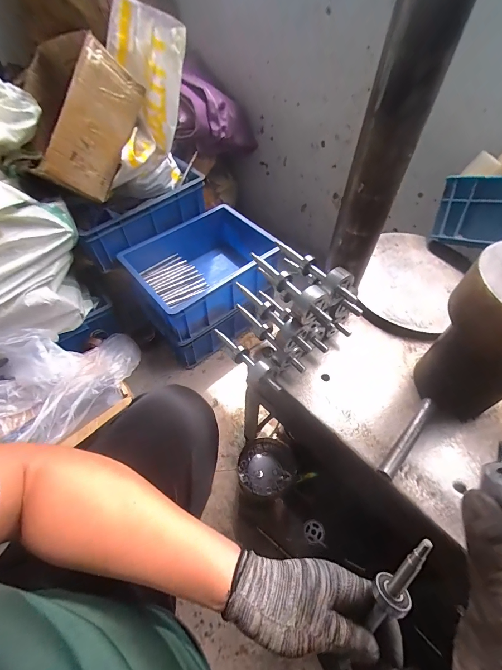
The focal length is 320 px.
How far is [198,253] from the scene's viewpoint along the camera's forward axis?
3.558 ft

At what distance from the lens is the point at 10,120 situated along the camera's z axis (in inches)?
28.98

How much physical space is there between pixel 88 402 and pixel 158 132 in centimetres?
69.1

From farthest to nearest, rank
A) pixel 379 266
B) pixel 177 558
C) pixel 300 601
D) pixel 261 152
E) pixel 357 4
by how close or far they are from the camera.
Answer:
pixel 261 152
pixel 357 4
pixel 379 266
pixel 177 558
pixel 300 601

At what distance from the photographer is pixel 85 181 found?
0.749m

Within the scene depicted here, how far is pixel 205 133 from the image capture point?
1010mm

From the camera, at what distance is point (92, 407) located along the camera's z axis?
80.3 centimetres

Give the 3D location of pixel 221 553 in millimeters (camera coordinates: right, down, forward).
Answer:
(-28, 211, 312)

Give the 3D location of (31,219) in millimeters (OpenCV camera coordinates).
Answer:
(-498, -263, 734)

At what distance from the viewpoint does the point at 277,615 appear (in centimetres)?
27.0

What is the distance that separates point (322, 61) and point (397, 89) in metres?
0.805

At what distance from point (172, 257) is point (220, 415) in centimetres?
50.9

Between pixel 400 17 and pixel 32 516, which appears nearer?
pixel 400 17

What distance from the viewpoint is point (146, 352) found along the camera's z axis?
1034mm

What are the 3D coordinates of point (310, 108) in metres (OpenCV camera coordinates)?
(0.189, -0.719, 1.027)

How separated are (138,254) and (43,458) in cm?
72.5

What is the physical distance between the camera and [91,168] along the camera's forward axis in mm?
743

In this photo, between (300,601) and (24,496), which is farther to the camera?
(24,496)

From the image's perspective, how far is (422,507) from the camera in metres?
0.414

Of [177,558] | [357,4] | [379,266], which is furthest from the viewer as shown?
[357,4]

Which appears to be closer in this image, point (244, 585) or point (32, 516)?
point (244, 585)

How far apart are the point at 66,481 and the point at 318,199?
119.0cm

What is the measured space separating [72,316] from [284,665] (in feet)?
3.053
